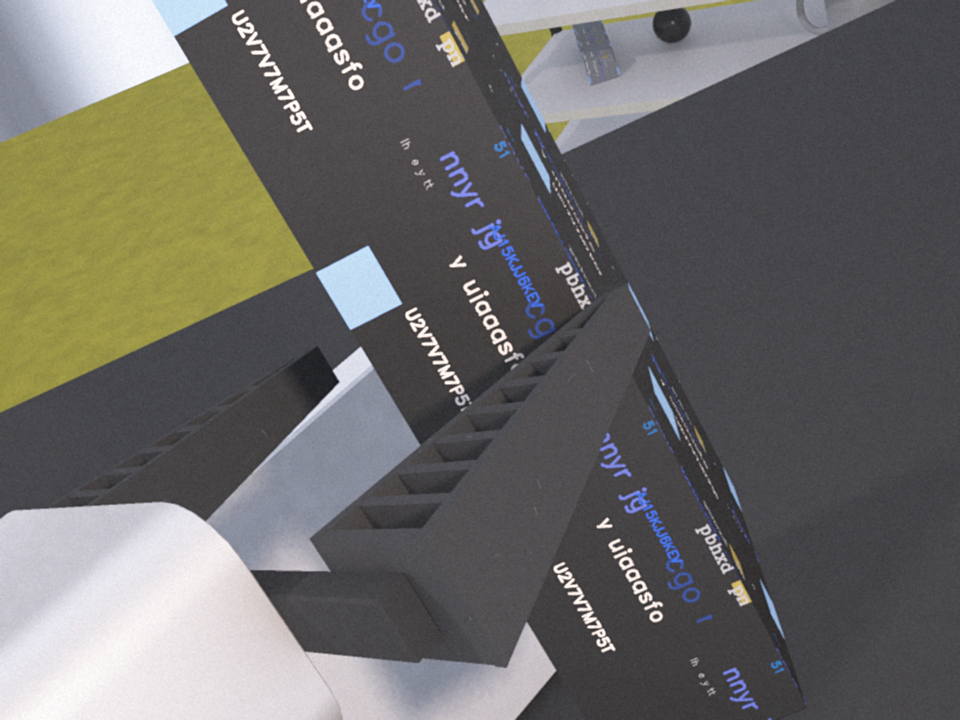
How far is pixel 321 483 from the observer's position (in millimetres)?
401

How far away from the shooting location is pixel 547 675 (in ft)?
1.655

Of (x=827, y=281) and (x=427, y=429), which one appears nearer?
(x=427, y=429)

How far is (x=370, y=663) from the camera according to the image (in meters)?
0.431

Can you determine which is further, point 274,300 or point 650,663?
point 274,300

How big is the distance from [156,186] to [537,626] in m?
3.697

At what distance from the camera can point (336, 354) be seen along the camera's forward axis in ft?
2.560

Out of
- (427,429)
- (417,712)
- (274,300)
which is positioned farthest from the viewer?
(274,300)

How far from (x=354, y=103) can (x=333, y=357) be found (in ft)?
1.901

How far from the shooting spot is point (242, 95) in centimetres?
20.4

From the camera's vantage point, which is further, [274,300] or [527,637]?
[274,300]

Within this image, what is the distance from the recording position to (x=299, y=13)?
0.199 metres

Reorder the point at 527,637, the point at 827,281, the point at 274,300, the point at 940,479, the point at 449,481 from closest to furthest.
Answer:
the point at 449,481 → the point at 527,637 → the point at 940,479 → the point at 827,281 → the point at 274,300

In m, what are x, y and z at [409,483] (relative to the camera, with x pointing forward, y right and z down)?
(0.180, -0.010, 0.017)

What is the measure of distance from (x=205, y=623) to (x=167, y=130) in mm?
4190

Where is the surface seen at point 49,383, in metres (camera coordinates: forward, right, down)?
(2.914, -0.976, 0.053)

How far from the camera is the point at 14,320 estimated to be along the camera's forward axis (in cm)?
327.1

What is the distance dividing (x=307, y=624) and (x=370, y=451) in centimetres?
24.2

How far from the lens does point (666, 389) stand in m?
0.272

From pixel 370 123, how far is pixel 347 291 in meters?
0.029

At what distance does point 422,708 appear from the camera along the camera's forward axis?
45.4cm

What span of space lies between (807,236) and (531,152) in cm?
52.5

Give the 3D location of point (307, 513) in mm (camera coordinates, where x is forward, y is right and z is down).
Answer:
(399, -54, 48)
